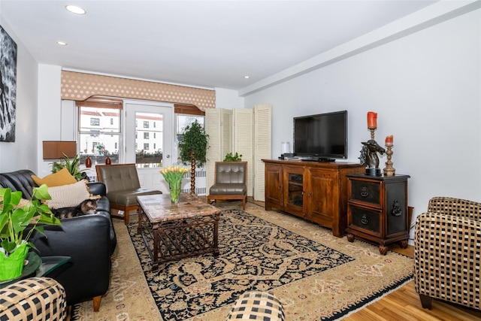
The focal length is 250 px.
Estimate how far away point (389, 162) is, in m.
2.854
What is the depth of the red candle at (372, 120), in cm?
299.6
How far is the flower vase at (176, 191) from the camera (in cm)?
292.6
